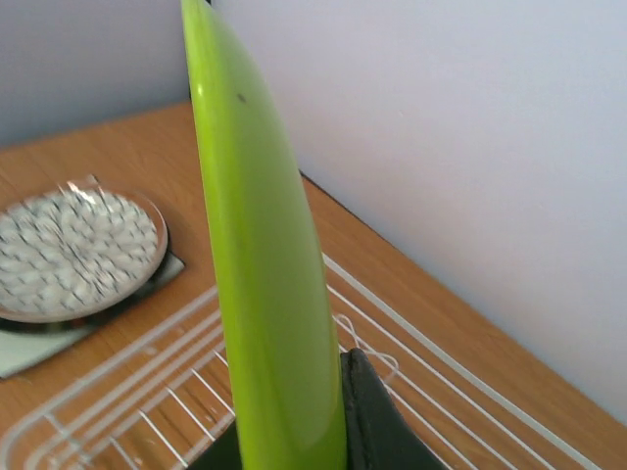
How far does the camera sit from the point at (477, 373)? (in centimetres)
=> 50.1 cm.
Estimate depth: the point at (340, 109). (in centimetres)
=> 60.5 cm.
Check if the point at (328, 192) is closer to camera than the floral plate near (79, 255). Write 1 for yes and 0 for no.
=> 0
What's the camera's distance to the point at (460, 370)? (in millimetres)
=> 497 mm.
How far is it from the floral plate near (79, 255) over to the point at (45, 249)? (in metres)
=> 0.039 m.
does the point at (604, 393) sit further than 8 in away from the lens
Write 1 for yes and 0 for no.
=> 1
